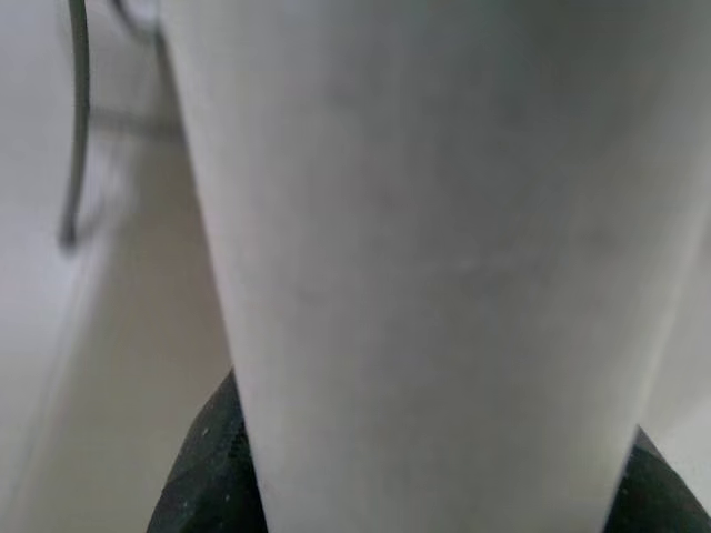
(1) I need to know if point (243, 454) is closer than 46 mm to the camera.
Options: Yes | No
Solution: No
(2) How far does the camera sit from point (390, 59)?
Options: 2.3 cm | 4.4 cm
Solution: 4.4 cm
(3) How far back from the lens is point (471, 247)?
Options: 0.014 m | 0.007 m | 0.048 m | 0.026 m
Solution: 0.048 m
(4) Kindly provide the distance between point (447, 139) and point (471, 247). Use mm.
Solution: 11 mm
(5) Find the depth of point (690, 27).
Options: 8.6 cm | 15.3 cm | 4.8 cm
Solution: 4.8 cm
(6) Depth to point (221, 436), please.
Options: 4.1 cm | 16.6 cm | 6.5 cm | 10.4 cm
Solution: 6.5 cm
